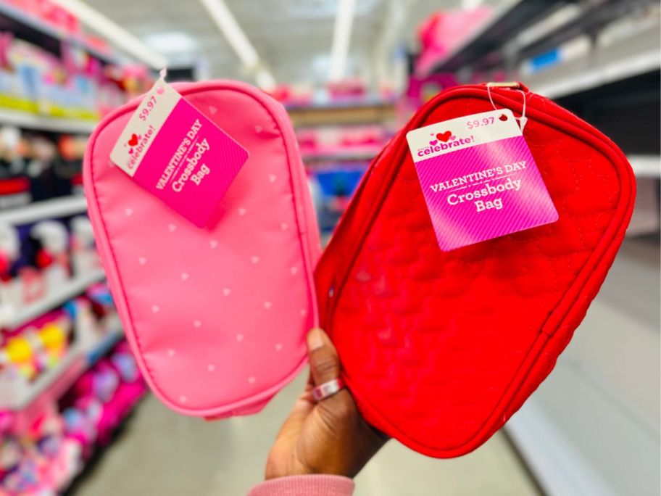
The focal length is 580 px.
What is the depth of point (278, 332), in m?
0.387
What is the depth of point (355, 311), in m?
0.374
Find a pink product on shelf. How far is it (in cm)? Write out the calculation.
Position in the image: (211, 261)
Endpoints: (203, 84), (220, 415)
Apparent size = √((220 − 203)² + (415 − 84)²) = 331 px
True size ≈ 21.5 cm
Distance = focal length × true size ÷ apparent size = 580 × 21.5 ÷ 331 = 37.7 cm
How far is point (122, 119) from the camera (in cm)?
35.9
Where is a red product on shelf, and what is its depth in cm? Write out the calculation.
Position in the image: (470, 295)
Endpoints: (368, 420), (583, 121)
Apparent size = √((583 − 368)² + (420 − 121)²) = 368 px
True size ≈ 21.4 cm
Distance = focal length × true size ÷ apparent size = 580 × 21.4 ÷ 368 = 33.7 cm
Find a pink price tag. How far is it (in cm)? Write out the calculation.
Position in the image: (178, 154)
Endpoints: (138, 106), (219, 201)
Apparent size = √((219 − 138)² + (201 − 106)²) = 125 px
True size ≈ 7.6 cm
Distance = focal length × true size ÷ apparent size = 580 × 7.6 ÷ 125 = 35.3 cm
